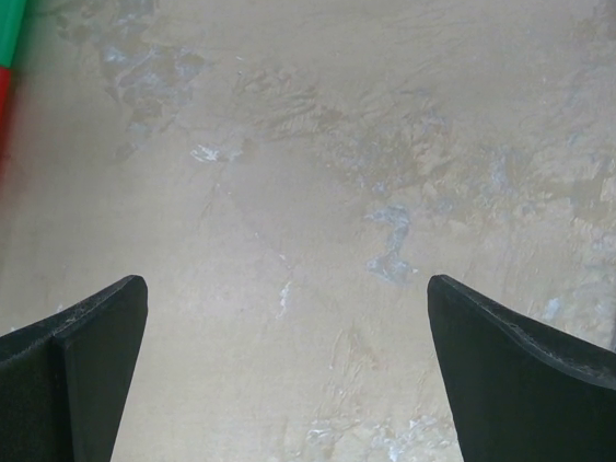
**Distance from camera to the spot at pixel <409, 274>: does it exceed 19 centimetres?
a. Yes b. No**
a.

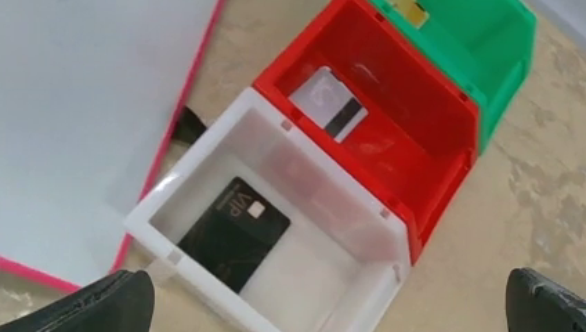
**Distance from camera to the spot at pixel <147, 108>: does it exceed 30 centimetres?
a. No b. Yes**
b.

